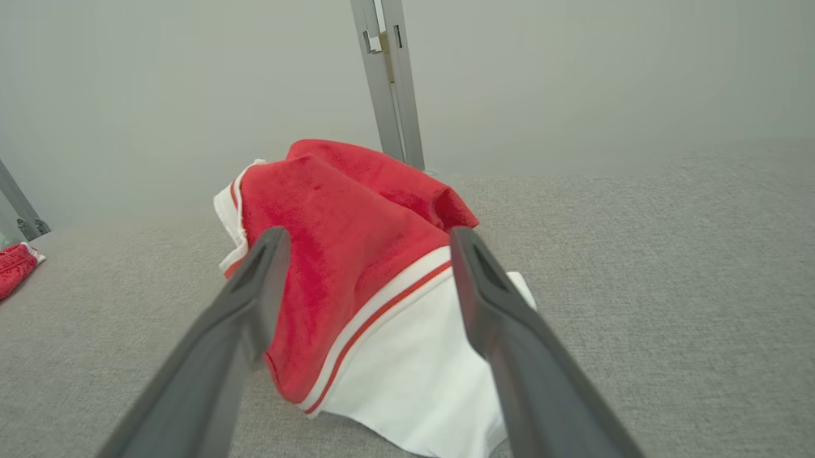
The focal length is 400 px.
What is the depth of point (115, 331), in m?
0.320
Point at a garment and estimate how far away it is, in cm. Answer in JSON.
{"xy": [357, 263], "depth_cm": 19.9}
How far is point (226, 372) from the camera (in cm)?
6.9
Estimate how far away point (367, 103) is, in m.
0.715
